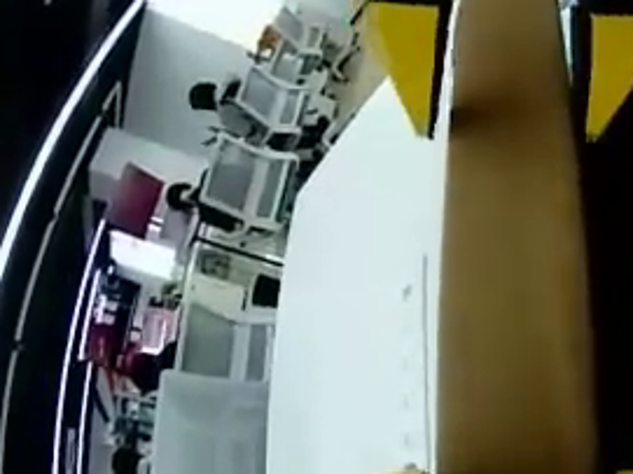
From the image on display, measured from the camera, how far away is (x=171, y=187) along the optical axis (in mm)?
3314

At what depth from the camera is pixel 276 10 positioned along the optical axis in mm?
4316

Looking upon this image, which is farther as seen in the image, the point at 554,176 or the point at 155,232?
the point at 155,232

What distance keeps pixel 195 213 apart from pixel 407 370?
10.378 feet

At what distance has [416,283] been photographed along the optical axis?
0.538m

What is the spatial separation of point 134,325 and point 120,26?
9.473ft

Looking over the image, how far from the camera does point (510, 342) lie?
10.7 cm

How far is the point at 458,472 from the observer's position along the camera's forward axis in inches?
3.88

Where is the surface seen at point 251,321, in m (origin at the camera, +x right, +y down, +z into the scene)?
(-0.362, 0.430, 2.596)

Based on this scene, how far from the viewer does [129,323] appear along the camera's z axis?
3.293m

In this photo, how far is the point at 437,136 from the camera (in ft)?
1.976

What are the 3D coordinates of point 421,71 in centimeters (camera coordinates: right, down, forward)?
(2.8, -4.9, 13.7)

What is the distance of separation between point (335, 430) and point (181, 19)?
15.846 feet

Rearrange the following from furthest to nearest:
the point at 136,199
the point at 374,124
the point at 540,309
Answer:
1. the point at 136,199
2. the point at 374,124
3. the point at 540,309

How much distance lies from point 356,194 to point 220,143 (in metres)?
2.470

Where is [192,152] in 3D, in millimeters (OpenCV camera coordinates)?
(-1447, -920, 5429)

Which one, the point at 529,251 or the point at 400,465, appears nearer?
the point at 529,251

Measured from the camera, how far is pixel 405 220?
24.16 inches

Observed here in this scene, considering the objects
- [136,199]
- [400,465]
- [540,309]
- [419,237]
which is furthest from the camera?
[136,199]

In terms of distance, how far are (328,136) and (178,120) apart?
84.66 inches

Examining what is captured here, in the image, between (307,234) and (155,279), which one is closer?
(307,234)

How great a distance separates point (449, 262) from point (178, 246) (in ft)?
12.060

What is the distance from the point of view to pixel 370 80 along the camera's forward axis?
12.351 feet
